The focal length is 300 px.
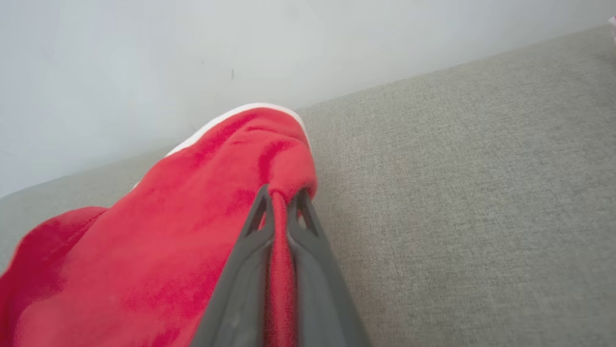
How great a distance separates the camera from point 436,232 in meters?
0.130

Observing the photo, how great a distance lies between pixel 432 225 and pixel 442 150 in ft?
0.157

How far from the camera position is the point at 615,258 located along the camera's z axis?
108 mm

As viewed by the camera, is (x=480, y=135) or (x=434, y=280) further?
(x=480, y=135)

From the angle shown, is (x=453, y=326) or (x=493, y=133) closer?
(x=453, y=326)

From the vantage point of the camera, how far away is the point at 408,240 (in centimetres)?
13.1

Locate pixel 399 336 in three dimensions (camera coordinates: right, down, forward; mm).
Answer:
(32, 57, 108)

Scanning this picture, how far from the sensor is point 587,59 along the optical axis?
18.1cm

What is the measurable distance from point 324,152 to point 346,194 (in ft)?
0.122

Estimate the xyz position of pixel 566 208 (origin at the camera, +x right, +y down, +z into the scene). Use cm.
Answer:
(10.5, 1.4, 12.4)

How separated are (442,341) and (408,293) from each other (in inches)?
0.73

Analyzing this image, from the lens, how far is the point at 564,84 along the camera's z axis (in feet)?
0.563

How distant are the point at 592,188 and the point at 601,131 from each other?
0.039 metres

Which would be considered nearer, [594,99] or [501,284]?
[501,284]

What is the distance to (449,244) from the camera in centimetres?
12.6

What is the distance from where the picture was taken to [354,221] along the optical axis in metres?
0.143

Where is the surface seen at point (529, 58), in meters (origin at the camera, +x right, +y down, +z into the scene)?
(0.146, -0.076, 0.197)

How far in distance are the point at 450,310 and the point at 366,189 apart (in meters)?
0.064

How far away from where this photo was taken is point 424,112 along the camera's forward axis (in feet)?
0.608

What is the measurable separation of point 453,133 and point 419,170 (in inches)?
1.31

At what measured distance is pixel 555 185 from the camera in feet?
0.433
